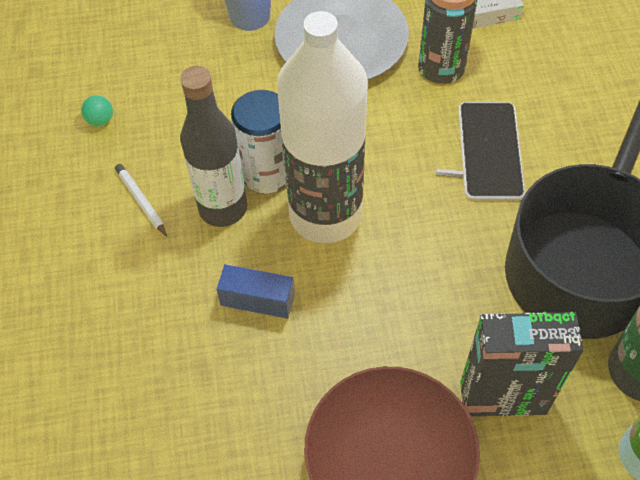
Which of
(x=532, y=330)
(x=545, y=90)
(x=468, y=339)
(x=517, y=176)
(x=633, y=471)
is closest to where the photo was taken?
(x=532, y=330)

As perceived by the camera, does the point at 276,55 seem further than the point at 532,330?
Yes

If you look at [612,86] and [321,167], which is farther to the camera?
[612,86]

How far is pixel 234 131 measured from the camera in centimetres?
94.5

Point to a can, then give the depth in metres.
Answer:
[260, 140], 0.977 metres

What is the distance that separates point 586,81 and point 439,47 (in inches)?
8.32

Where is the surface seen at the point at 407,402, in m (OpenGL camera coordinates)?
(0.091, -0.170, -0.920)

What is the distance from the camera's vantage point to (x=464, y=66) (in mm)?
1140

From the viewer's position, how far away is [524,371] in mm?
818

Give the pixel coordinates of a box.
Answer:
(519, 363)

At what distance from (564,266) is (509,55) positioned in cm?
32.7

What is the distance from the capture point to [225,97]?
1152 mm

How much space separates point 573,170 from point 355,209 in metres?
0.24

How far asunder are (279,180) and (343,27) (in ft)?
0.92

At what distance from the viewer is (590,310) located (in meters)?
0.90

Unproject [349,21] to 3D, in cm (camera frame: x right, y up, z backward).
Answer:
(4.1, 30.0, -121.1)

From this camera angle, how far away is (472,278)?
1.01m

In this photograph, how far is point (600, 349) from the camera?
958mm

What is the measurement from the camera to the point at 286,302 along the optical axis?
3.115ft
